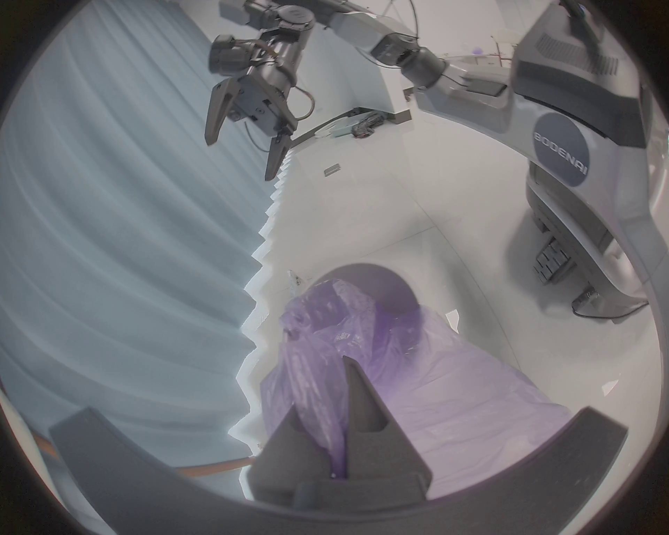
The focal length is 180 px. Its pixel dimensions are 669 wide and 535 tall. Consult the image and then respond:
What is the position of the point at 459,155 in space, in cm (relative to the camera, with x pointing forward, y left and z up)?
(67.2, -60.6, 54.2)

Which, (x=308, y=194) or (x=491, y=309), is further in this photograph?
(x=308, y=194)

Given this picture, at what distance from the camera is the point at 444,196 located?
23.29 inches

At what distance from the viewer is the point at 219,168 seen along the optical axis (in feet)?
2.53

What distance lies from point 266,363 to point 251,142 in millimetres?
1511

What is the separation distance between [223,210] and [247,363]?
0.66 meters

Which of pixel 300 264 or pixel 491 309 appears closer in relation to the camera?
pixel 491 309

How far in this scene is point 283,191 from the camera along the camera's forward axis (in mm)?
1294

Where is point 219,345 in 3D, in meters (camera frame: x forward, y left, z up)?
(0.476, 0.353, -0.239)

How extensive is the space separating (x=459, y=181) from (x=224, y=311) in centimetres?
104.1

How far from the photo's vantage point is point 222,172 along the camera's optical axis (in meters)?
0.79

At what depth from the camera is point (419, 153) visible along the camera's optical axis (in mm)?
811

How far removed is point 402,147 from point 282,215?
2.782 ft

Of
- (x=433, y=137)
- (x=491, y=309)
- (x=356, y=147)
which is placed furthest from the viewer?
(x=356, y=147)

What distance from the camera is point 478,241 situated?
1.472 ft

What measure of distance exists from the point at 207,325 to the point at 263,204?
90.7cm

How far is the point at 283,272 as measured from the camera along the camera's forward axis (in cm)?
76.7

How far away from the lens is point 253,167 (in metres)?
1.09

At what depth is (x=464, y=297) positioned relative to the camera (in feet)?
1.29

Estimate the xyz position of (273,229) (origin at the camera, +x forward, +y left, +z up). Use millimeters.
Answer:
(1029, 361, 233)

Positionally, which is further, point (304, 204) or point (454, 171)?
point (304, 204)

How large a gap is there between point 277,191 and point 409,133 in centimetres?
107.7

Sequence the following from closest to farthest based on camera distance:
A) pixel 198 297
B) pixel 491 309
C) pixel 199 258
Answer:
pixel 491 309, pixel 198 297, pixel 199 258
